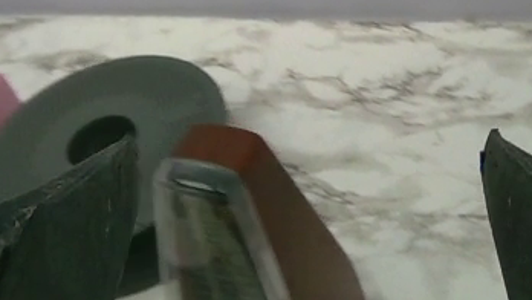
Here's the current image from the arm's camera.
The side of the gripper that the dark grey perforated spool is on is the left.
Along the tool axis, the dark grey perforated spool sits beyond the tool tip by 23 cm.
